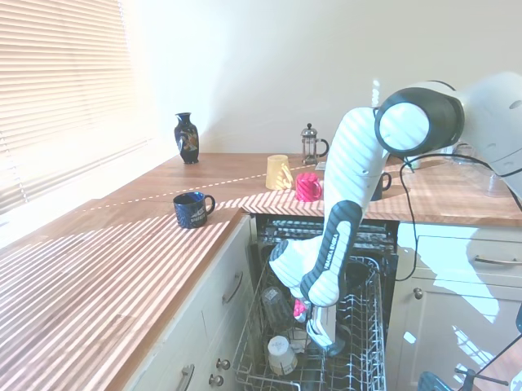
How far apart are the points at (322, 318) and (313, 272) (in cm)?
19.4
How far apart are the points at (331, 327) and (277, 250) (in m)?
0.241
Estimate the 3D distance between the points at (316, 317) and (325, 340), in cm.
5.8
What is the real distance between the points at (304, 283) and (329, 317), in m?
0.206
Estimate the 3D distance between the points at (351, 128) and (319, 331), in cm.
48.8
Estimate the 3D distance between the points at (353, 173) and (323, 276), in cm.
22.0
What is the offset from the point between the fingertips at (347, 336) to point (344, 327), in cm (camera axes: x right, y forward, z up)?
-1.2, -1.2, 3.0
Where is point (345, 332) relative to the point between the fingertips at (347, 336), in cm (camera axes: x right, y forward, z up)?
-1.4, -2.7, 2.3
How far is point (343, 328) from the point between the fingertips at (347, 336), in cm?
4.4
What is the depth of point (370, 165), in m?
0.604
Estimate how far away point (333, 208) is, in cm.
62.8
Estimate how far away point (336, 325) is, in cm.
86.1
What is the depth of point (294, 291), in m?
0.810
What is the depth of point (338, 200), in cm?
62.6
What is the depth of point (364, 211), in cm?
63.1
